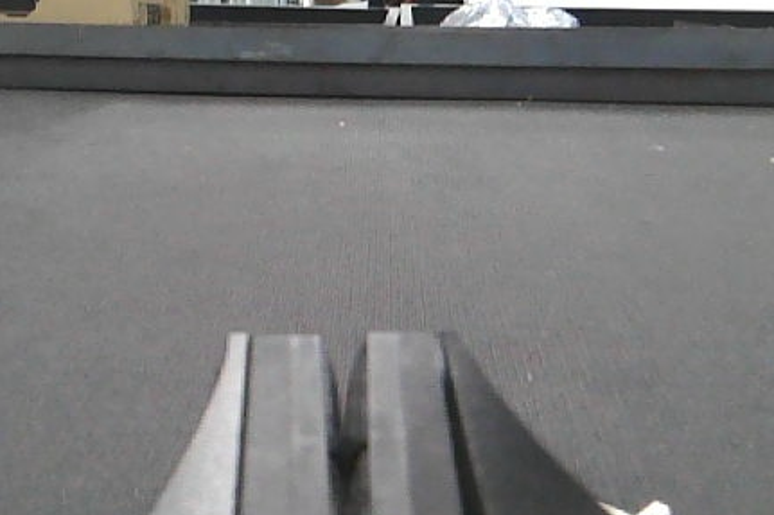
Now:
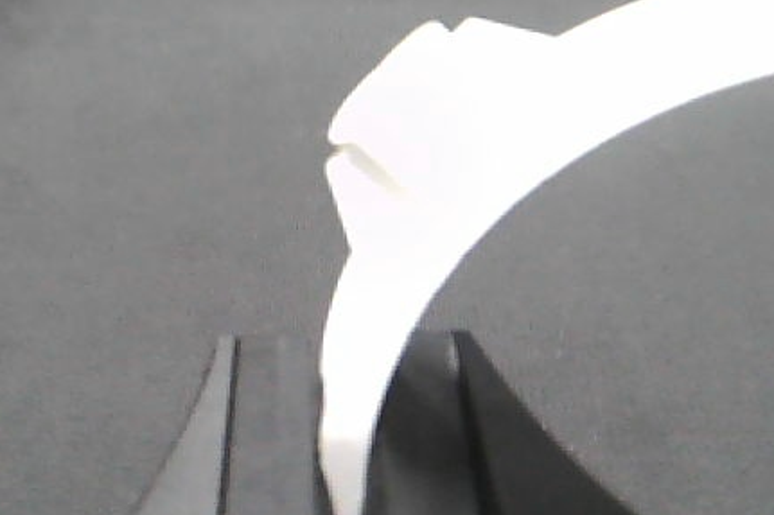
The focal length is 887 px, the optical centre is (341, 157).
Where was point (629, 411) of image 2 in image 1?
[613, 370]
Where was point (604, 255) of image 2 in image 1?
[589, 277]
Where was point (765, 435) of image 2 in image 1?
[748, 389]
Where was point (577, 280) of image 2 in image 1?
[563, 291]
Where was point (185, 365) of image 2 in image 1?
[181, 327]
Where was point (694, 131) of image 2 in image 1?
[672, 211]
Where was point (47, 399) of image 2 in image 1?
[43, 343]
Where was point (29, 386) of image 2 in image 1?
[27, 335]
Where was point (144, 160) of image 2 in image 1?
[158, 210]
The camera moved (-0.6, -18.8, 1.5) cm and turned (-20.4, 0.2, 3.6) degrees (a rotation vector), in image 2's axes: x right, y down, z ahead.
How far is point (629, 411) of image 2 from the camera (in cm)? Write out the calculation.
Match in image 1: (613, 370)
Lens distortion: small
Corrected for the turn = (613, 370) rotated by (20.4, -0.2, -3.6) degrees = (608, 33)
Parallax in y = 33 - 411 = -378 px
Pixels from centre = 33 - 157 = -124 px
Depth = (focal length × move down - pixels from centre × move ahead) / parallax = (887 × (-18.8) - (-124) × 1.5) / (-378) = (-16675.6 - (-186)) / (-378) = -16489.6 / (-378) = 43.6 cm
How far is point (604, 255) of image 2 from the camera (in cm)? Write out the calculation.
Match in image 1: (589, 277)
Lens distortion: small
Corrected for the turn = (589, 277) rotated by (20.4, -0.2, -3.6) degrees = (587, -59)
Parallax in y = -59 - 255 = -314 px
Pixels from centre = -59 - 157 = -216 px
Depth = (focal length × move down - pixels from centre × move ahead) / parallax = (887 × (-18.8) - (-216) × 1.5) / (-314) = (-16675.6 - (-324)) / (-314) = -16351.6 / (-314) = 52.1 cm
